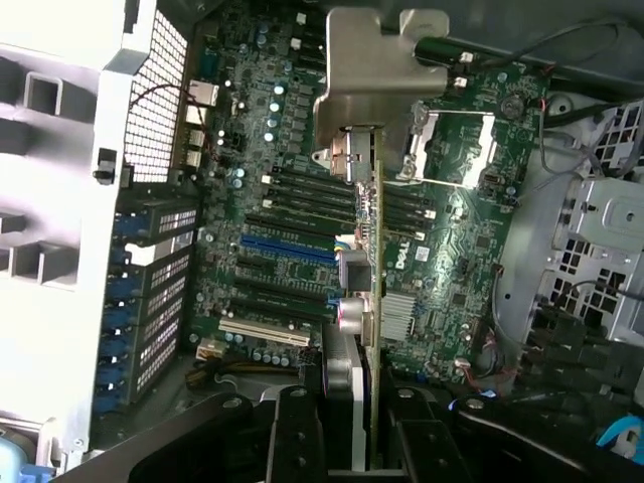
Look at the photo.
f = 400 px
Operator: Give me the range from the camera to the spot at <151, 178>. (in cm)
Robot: 29.4
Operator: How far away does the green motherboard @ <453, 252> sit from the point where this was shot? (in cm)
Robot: 37.5
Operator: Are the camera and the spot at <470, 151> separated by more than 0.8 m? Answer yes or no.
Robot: No
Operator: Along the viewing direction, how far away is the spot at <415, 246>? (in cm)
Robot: 37.4
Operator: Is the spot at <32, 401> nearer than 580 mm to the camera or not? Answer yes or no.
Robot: Yes
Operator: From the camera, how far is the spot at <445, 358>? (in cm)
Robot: 39.2
